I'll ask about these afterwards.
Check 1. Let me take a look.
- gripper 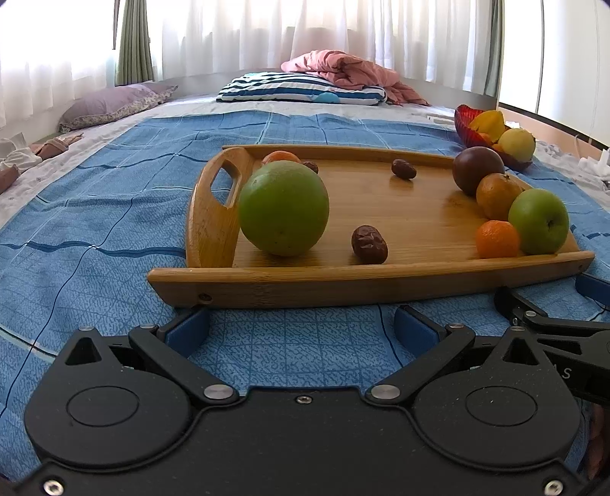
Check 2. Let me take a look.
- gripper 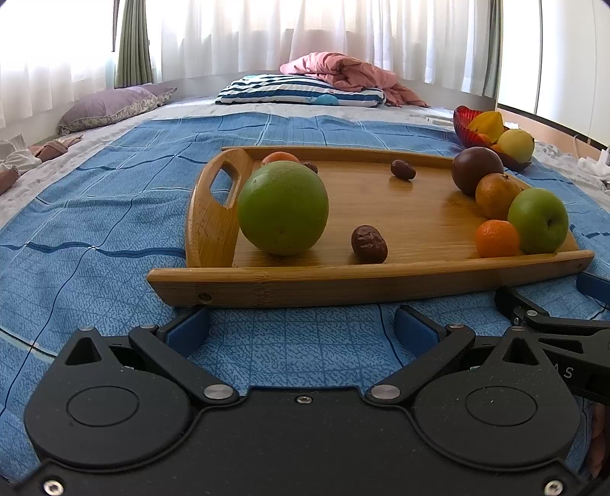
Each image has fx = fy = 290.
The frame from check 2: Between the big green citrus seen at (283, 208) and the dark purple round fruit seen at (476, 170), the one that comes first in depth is the big green citrus.
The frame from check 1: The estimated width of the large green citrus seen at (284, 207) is 6cm.
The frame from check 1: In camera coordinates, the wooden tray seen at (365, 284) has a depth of 15cm.
